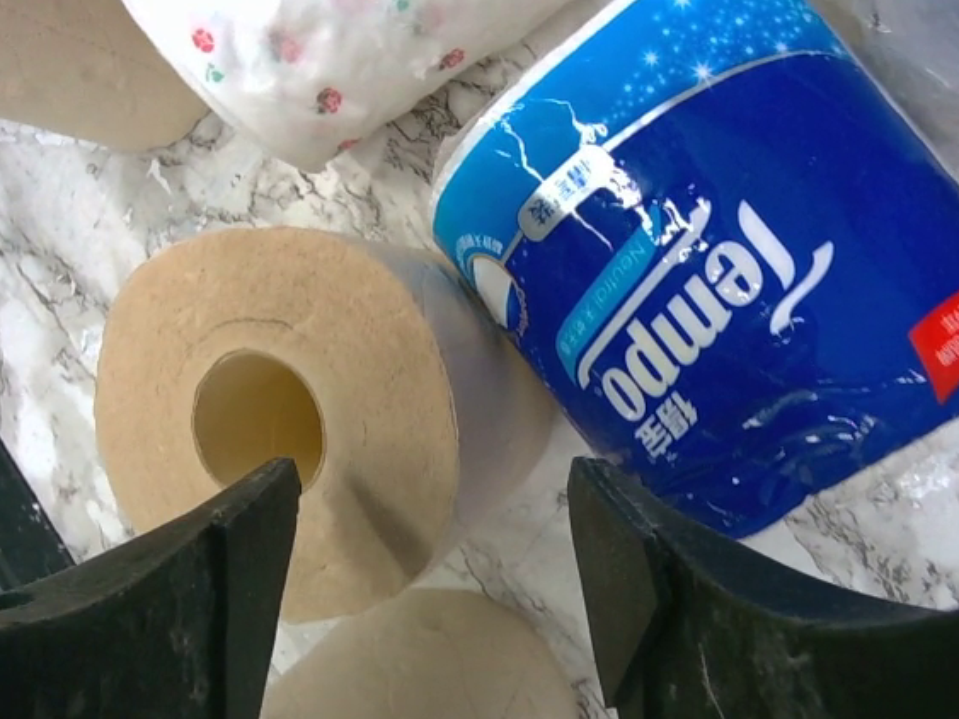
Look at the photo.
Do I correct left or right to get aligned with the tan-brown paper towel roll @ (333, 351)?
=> left
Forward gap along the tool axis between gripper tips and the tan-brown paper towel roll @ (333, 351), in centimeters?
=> 2.9 centimeters
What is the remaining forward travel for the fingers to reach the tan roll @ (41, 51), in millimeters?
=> 138 millimeters
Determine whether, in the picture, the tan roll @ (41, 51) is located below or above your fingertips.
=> above
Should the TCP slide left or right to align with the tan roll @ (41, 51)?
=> left
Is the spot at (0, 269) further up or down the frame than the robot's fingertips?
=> up
